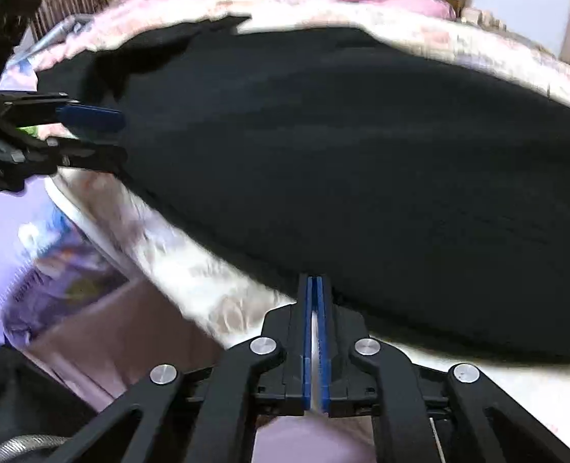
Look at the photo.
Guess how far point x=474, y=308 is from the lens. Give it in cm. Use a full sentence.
From where the picture was taken, point x=474, y=308 is about 11.6 centimeters away.
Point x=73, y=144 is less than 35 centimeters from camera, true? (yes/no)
Yes
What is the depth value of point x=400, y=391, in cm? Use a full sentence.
Measured from the camera, point x=400, y=391 is 6.0 centimeters away.
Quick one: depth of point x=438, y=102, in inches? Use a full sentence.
Point x=438, y=102 has a depth from the camera of 7.9 inches.
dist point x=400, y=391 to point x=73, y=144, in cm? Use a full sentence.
As the crow flies, point x=400, y=391 to point x=73, y=144 is 19.2 centimeters.
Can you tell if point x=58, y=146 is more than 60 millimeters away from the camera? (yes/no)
Yes
